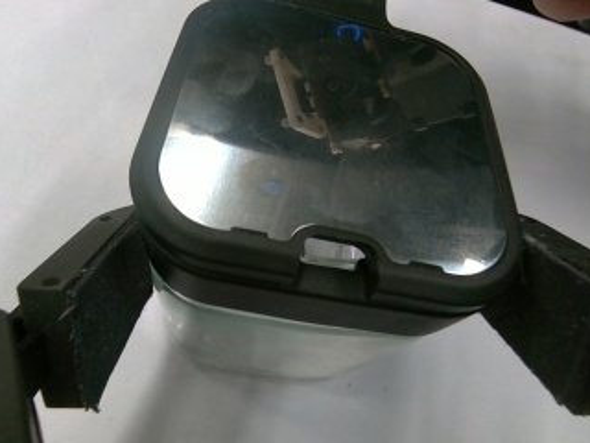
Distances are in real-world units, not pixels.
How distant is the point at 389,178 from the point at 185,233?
0.037 m

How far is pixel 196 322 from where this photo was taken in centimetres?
8.3

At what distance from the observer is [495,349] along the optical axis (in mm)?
163

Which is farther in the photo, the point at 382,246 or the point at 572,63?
the point at 572,63

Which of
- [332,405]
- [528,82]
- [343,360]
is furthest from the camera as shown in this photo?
[528,82]

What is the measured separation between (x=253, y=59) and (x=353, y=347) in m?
0.065

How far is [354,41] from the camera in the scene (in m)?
0.087

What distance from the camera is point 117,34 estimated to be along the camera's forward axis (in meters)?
0.204

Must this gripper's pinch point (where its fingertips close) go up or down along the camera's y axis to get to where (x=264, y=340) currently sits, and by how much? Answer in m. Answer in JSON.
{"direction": "down", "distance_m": 0.024}

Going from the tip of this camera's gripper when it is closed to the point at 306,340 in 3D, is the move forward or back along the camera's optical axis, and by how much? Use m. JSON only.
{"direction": "back", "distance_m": 0.027}

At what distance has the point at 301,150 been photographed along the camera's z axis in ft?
0.236

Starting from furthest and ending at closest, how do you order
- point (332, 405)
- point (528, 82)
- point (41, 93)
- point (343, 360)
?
point (528, 82) > point (41, 93) > point (332, 405) > point (343, 360)

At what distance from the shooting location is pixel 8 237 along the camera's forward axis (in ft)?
0.463

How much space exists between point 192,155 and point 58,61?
6.63 inches

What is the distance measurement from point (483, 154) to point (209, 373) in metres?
0.107

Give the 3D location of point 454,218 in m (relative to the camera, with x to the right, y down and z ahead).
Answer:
(0.028, 0.000, 0.072)

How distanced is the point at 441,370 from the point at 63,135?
182 mm

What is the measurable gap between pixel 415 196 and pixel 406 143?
0.012 meters

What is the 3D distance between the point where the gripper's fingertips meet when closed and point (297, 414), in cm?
6.7

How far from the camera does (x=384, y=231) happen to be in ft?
0.222

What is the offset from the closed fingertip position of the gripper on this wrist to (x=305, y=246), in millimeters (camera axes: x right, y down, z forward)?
(-1, 2, -48)

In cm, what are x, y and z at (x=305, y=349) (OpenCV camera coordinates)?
(0.2, 2.9, 9.2)

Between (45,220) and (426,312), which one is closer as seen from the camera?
(426,312)

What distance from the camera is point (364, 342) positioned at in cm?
8.5

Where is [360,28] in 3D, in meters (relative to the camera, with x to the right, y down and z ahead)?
(0.014, -0.043, 0.090)

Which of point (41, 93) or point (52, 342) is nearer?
point (52, 342)

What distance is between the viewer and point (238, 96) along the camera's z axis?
0.074 meters
